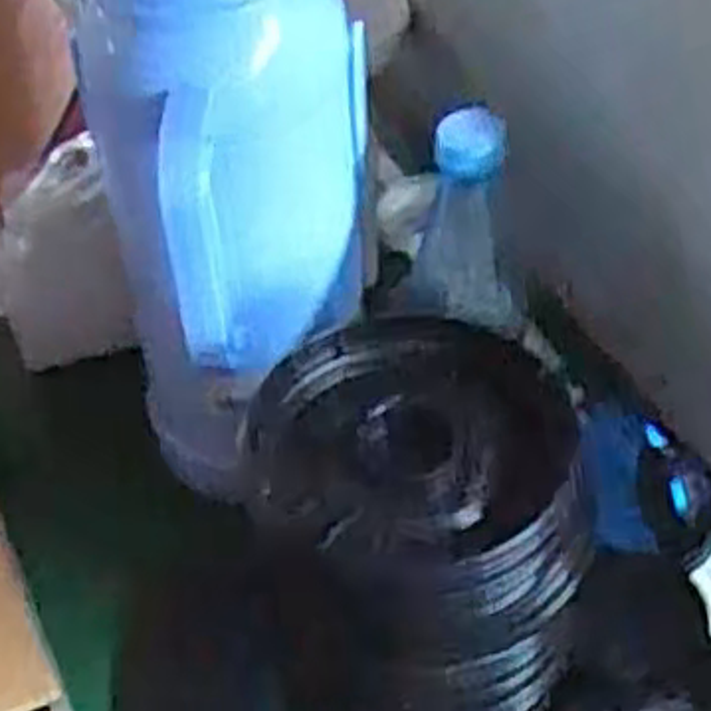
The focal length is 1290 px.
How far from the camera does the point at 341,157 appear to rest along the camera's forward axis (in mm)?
652

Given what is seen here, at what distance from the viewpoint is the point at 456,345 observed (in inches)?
22.94

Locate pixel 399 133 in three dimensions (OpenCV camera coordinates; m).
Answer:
(0.029, -0.151, 0.899)

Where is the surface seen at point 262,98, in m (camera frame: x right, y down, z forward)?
(-0.045, -0.122, 0.619)

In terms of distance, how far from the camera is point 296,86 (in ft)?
2.019

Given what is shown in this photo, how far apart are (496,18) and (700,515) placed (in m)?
0.325

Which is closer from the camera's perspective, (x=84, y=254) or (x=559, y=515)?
(x=559, y=515)

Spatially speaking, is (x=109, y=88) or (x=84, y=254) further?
(x=84, y=254)

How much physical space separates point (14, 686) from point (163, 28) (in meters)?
0.345

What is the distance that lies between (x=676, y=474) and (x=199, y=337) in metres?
0.279

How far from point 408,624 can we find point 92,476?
0.377 metres

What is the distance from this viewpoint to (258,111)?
0.626 m

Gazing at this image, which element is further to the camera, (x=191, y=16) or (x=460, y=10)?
(x=460, y=10)

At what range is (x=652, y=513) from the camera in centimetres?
71.3

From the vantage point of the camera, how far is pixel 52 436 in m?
0.854

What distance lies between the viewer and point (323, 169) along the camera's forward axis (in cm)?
65.6

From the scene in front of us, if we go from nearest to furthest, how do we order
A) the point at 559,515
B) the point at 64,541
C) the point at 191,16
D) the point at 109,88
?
the point at 559,515
the point at 191,16
the point at 109,88
the point at 64,541

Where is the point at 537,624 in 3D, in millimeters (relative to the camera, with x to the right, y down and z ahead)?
(81, 120, 578)

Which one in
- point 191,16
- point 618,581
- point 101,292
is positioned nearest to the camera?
point 191,16

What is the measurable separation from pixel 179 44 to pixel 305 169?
0.323ft

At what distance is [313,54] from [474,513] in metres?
0.225

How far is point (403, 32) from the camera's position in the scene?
844 millimetres

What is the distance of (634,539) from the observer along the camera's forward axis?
0.708 metres
